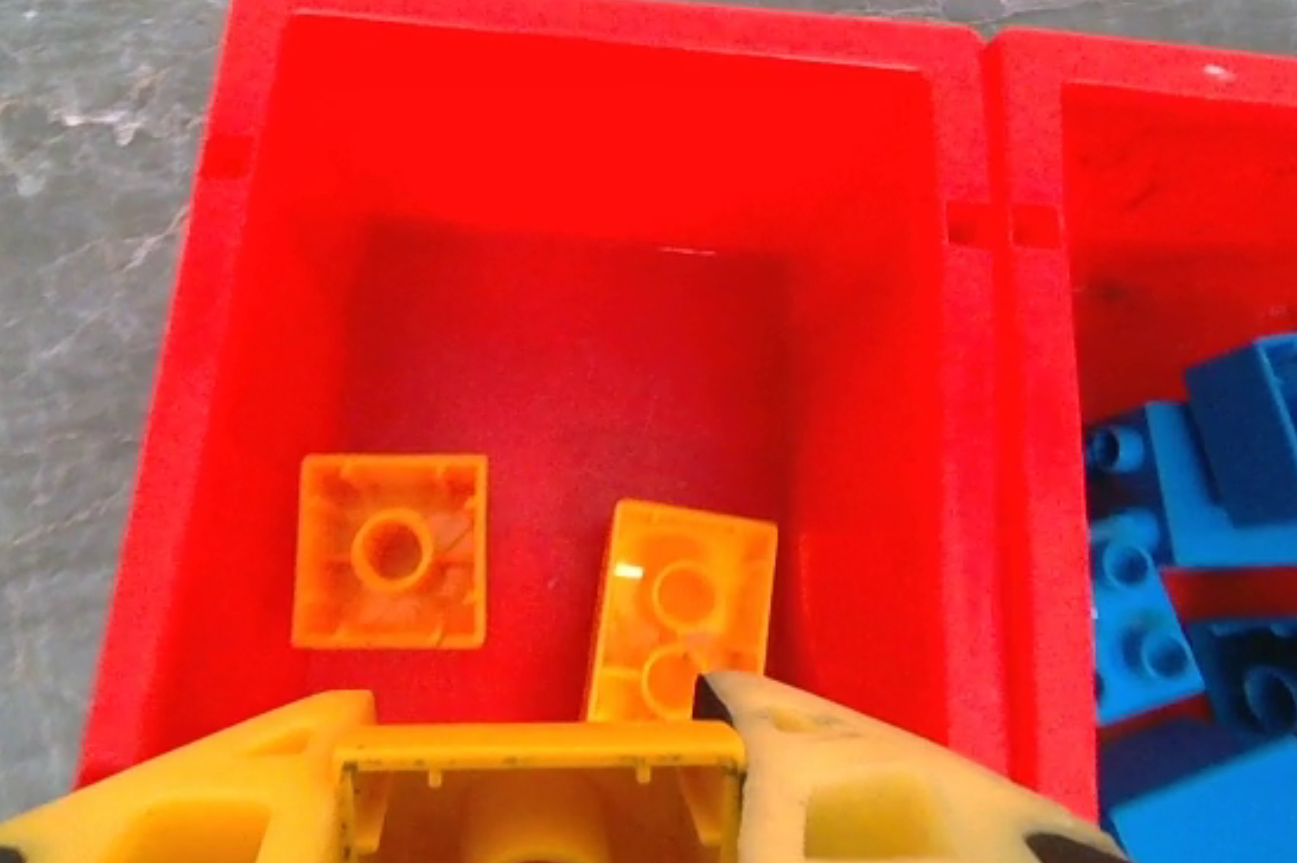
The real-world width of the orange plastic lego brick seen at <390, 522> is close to 3.2 cm.
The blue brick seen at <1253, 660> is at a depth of 18.7 cm.
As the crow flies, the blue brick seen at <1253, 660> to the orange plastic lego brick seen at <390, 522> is 17.5 cm.
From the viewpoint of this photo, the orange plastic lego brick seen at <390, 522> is 16.2 cm away.
